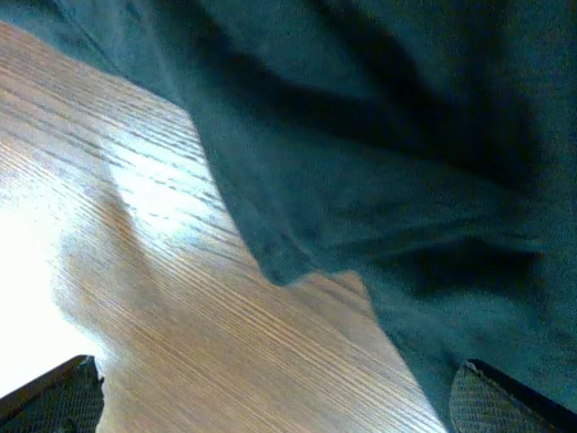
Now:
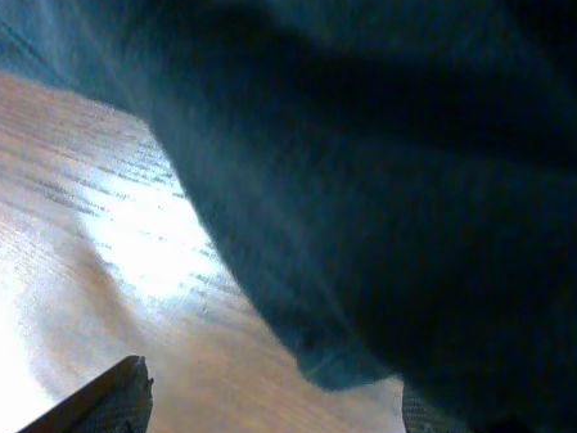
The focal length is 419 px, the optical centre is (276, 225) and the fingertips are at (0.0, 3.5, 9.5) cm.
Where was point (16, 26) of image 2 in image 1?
[87, 28]
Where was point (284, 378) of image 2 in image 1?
[268, 303]
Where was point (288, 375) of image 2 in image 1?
[270, 299]
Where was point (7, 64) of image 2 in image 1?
[73, 53]
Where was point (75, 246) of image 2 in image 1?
[102, 189]
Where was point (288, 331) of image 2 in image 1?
[255, 243]
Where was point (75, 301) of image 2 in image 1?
[96, 233]
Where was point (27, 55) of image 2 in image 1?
[92, 49]
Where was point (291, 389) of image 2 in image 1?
[272, 314]
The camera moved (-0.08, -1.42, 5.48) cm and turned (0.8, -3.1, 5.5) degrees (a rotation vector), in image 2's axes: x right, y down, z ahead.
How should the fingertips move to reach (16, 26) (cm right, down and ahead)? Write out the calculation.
In image 1: (87, 28)
Lens distortion: small
With the camera's turn undone = (87, 28) rotated by (-0.8, 3.1, -5.5) degrees = (98, 57)
Parallax in x = 98 - 16 = 82 px
Pixels from centre = 98 - 276 = -178 px
Depth = (focal length × move right - pixels from centre × move ahead) / parallax = (419 × (-0.08) - (-178) × 5.48) / 82 = (-33.52 - (-975.44)) / 82 = 941.92 / 82 = 11.5 cm
Right of the camera ≈ -7.3 cm
Down from the camera ≈ -5.6 cm
From the fingertips = (right, down, depth) - fingertips = (-7.3, -5.6, 11.5) - (0.0, 3.5, 9.5) = (-7.3, -9.1, 2.0) cm
Would closing now pinch that exact spot? no
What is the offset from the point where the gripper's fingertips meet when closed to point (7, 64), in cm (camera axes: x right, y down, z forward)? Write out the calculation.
In image 1: (73, 53)
Lens distortion: small
With the camera's turn undone = (73, 53) rotated by (-0.8, 3.1, -5.5) degrees = (87, 83)
Parallax in x = 87 - 7 = 80 px
Pixels from centre = 87 - 276 = -189 px
Depth = (focal length × move right - pixels from centre × move ahead) / parallax = (419 × (-0.08) - (-189) × 5.48) / 80 = (-33.52 - (-1035.72)) / 80 = 1002.2 / 80 = 12.5 cm
Right of the camera = (x - centre x) × depth / focal length = (7 - 276) × 12.5 / 419 = -8.0 cm
Down from the camera = (y - centre y) × depth / focal length = (64 - 225) × 12.5 / 419 = -4.8 cm
From the fingertips = (right, down, depth) - fingertips = (-8.0, -4.8, 12.5) - (0.0, 3.5, 9.5) = (-8.0, -8.3, 3.0) cm
Would closing now pinch that exact spot? no
